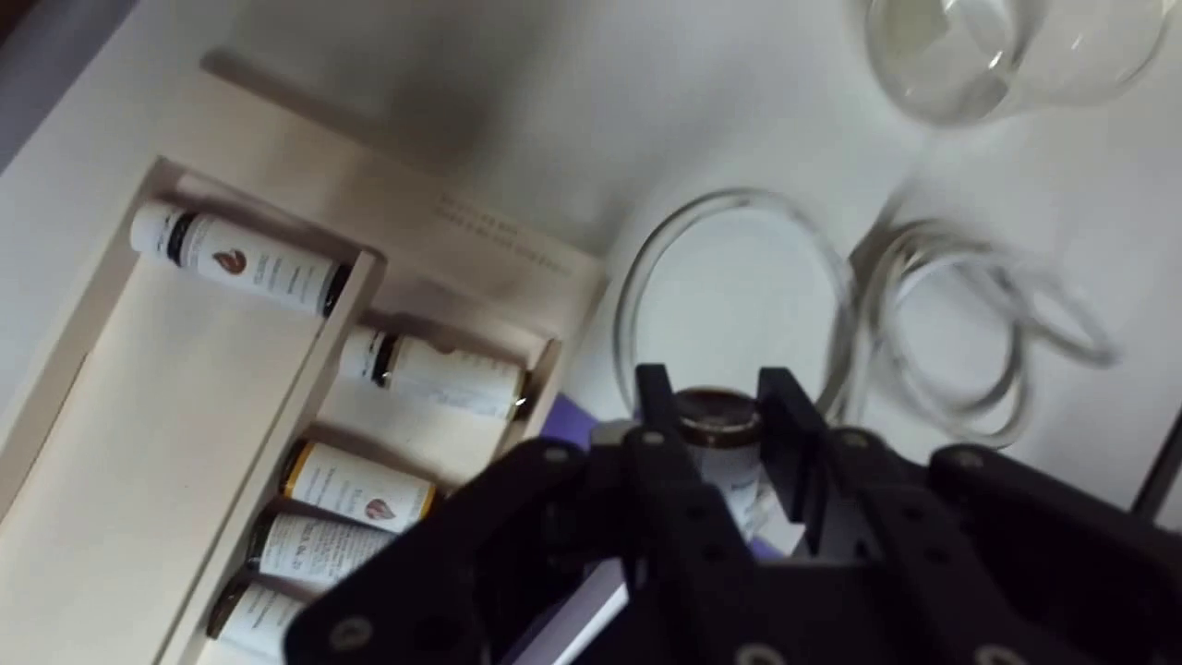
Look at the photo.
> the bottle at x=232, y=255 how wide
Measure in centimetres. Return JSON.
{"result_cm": 2.3}
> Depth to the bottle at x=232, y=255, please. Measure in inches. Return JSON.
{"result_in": 10.4}
